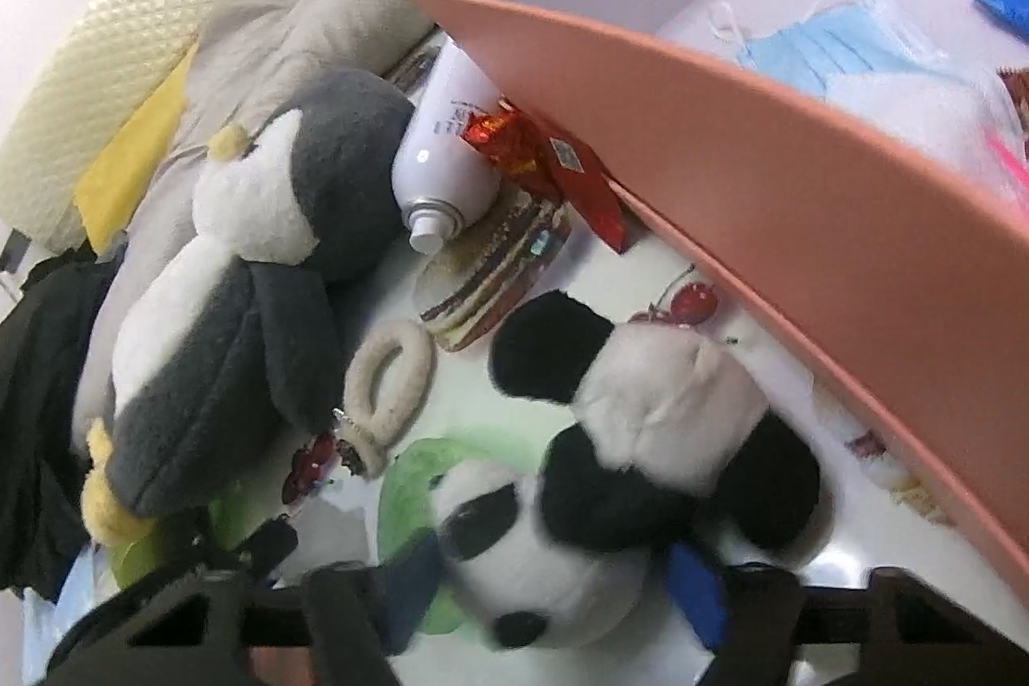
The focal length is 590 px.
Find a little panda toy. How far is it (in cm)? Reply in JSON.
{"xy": [533, 590], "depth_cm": 12.5}
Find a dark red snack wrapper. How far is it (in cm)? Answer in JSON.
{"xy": [520, 144], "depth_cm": 25.3}
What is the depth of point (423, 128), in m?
0.286
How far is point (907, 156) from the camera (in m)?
0.053
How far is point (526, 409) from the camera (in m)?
0.238
